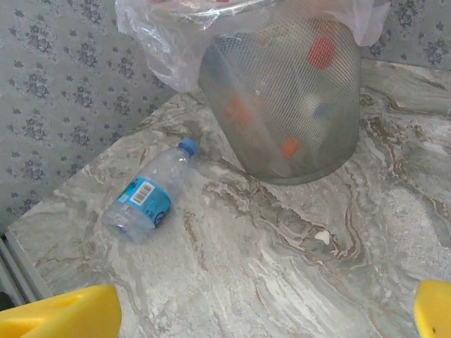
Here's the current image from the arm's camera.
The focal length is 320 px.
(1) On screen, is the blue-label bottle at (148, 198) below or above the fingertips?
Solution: Above.
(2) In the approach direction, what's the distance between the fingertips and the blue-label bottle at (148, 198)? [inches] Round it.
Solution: 14in.
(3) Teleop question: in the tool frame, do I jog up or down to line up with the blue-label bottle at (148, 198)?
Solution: Down.
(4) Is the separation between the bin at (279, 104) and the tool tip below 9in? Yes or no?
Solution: No.
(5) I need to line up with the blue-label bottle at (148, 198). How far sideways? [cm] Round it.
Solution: Left: 17cm.
